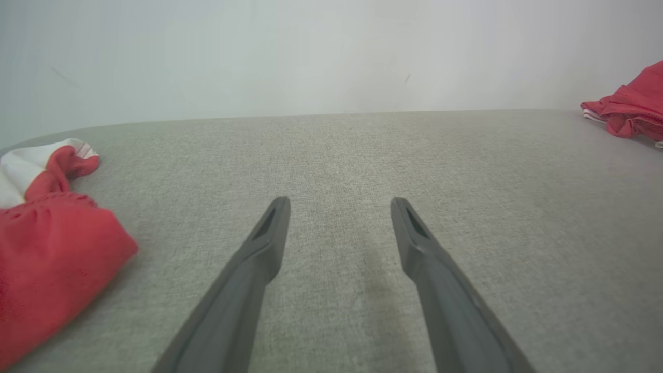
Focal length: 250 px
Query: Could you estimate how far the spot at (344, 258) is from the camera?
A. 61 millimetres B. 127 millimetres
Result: B. 127 millimetres
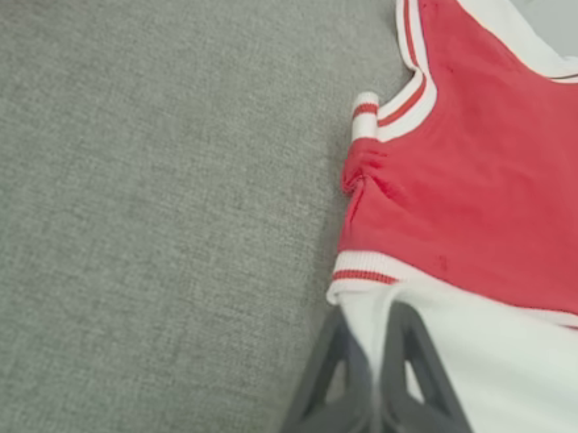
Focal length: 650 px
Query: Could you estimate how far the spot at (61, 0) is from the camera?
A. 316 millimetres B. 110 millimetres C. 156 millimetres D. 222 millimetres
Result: D. 222 millimetres
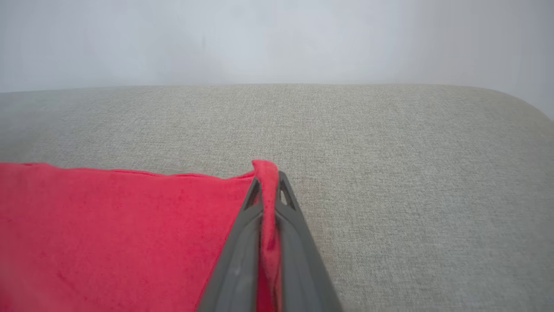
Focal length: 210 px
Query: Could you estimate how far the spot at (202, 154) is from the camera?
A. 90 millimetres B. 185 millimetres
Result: B. 185 millimetres
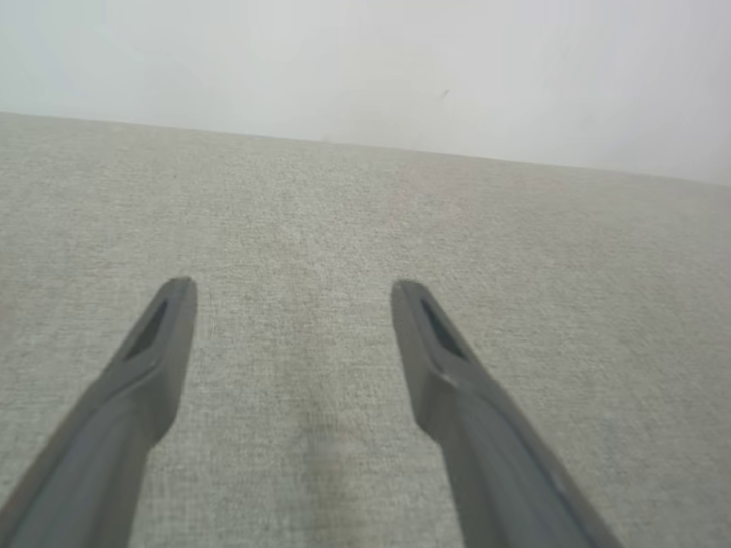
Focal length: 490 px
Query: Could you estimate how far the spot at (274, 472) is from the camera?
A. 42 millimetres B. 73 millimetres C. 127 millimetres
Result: C. 127 millimetres
